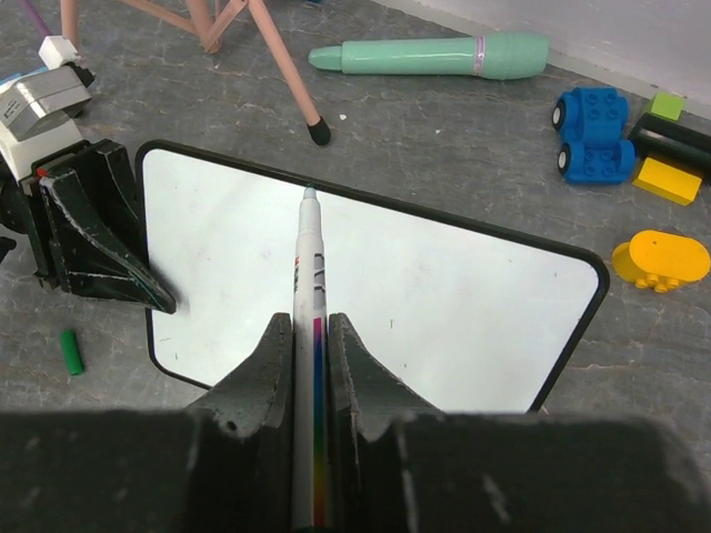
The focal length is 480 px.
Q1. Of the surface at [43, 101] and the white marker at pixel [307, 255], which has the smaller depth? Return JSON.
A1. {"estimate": "white marker at pixel [307, 255]"}

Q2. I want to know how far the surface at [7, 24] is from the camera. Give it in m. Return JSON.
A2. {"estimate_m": 0.549}

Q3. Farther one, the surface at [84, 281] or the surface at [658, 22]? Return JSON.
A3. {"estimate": "surface at [658, 22]"}

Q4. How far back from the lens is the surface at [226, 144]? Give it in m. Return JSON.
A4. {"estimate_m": 0.493}

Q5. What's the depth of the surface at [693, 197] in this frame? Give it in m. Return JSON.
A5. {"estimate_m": 0.454}

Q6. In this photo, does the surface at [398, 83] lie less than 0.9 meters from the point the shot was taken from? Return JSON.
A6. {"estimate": true}

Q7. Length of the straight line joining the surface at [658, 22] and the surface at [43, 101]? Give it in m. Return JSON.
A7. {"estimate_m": 0.505}

